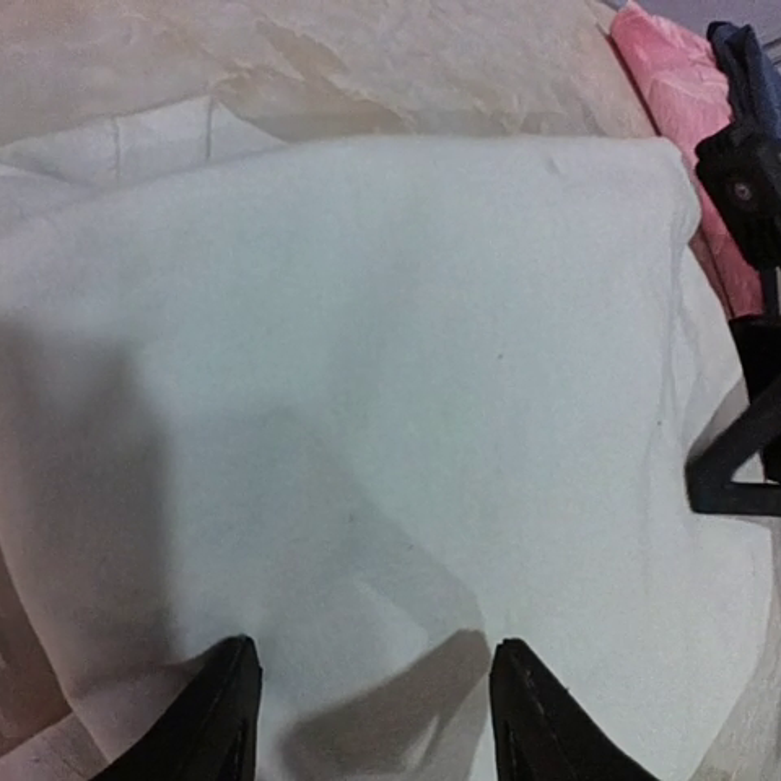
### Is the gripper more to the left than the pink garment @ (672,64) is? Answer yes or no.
Yes.

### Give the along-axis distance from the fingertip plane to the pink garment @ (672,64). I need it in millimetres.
240 millimetres.

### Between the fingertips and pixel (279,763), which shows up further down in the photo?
Pixel (279,763).

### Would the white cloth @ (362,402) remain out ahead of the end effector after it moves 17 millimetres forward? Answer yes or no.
Yes.

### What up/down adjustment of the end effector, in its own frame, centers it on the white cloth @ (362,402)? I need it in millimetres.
Up 39 millimetres.

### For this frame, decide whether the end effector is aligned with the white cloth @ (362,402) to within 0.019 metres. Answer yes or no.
No.

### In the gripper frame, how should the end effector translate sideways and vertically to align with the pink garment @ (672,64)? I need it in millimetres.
Right 169 millimetres; up 147 millimetres.

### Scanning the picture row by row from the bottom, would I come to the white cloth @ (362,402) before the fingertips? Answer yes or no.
No.

